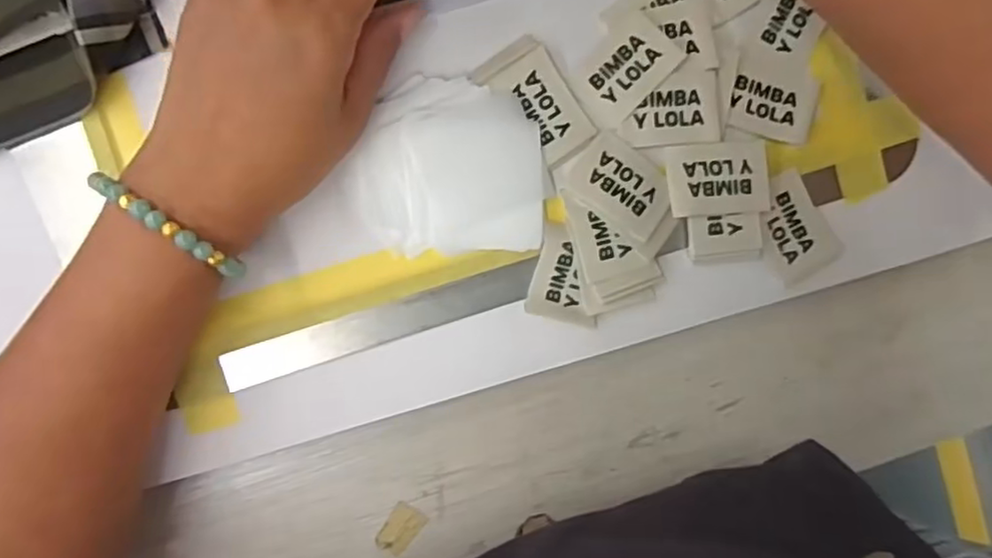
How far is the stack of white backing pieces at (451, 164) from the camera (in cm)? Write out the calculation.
Edges: (358, 177), (544, 175)
Actual size: about 8.6 cm
Size in the image = sqrt((544 - 358)^2 + (177 - 175)^2) = 186 px
Focal length: about 640 px
Depth = focal length * actual size / size in the image = 640 * 8.6 / 186 = 29.6 cm
